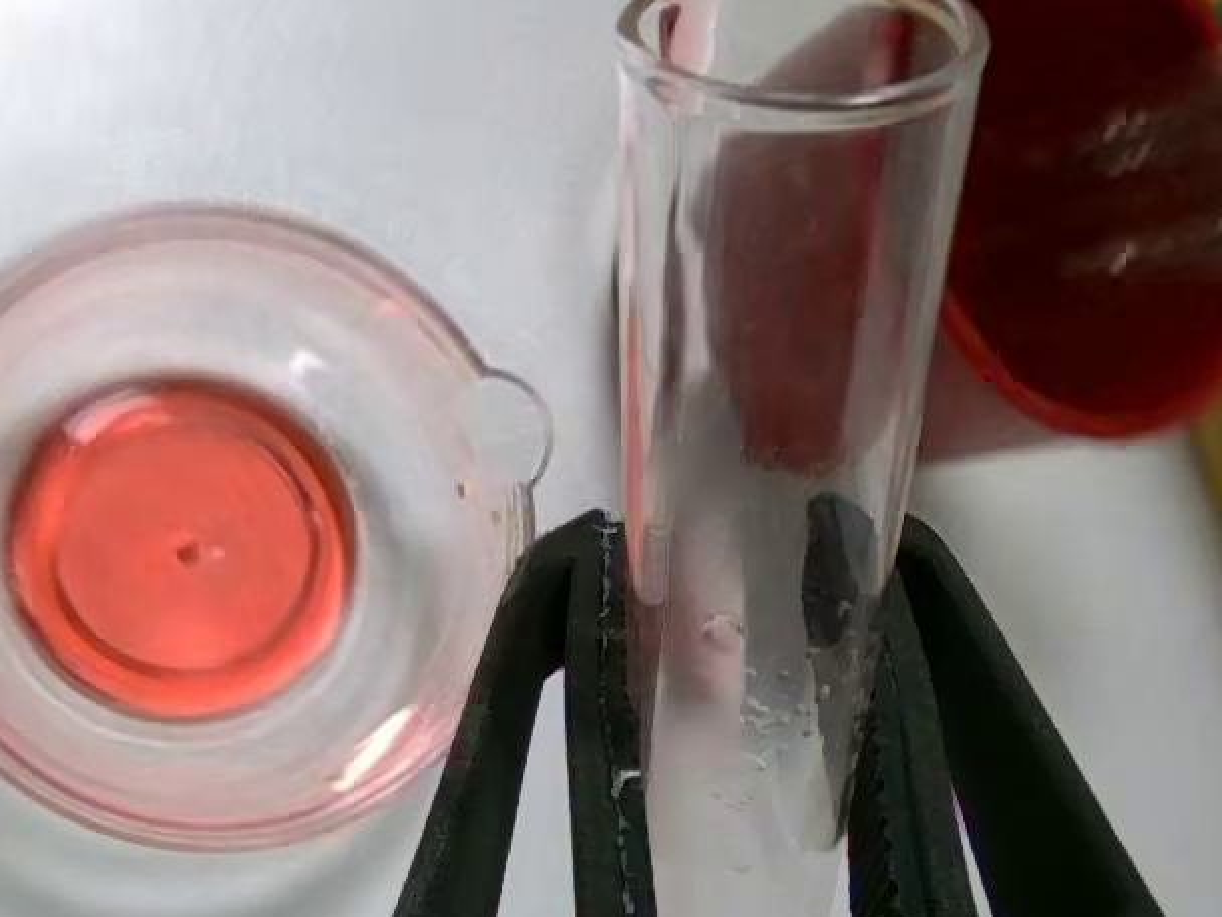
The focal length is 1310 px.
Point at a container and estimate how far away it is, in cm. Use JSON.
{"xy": [199, 521], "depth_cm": 21.5}
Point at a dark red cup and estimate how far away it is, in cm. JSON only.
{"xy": [1104, 169], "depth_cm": 22.5}
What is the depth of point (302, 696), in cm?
22.3
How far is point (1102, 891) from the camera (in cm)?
12.9
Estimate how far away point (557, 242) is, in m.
0.250
